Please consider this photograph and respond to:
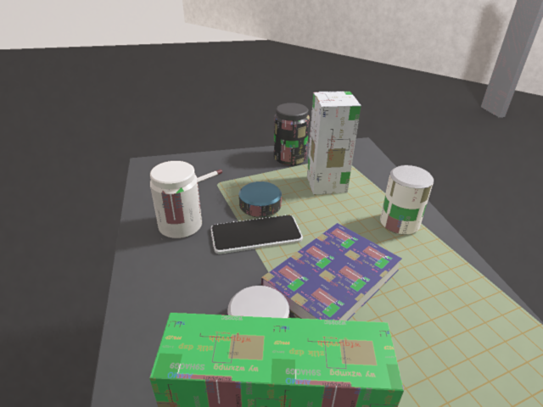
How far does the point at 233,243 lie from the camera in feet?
2.258

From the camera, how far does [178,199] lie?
2.156ft

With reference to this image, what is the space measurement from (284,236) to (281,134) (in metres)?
0.284

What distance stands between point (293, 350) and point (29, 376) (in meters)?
1.238

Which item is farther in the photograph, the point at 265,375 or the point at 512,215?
the point at 512,215

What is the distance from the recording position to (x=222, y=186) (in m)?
0.852

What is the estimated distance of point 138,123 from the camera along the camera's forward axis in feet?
9.049

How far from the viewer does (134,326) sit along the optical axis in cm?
55.4

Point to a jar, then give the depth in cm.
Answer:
(291, 133), 87.8 cm

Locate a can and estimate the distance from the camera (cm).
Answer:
[405,199], 68.0 cm

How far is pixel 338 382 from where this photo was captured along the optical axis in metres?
0.310

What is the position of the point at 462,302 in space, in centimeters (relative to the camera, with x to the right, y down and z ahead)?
(29.2, 15.1, 59.8)

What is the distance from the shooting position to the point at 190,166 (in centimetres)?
68.1

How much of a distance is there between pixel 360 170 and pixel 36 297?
1295 mm

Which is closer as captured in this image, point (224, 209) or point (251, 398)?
point (251, 398)

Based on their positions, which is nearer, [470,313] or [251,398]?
[251,398]

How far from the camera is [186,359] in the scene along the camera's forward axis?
32.5 centimetres

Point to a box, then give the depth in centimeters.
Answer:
(332, 141), 76.3 centimeters

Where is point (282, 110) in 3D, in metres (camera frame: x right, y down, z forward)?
(0.026, -0.207, 0.875)

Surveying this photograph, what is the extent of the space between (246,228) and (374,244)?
0.230 metres
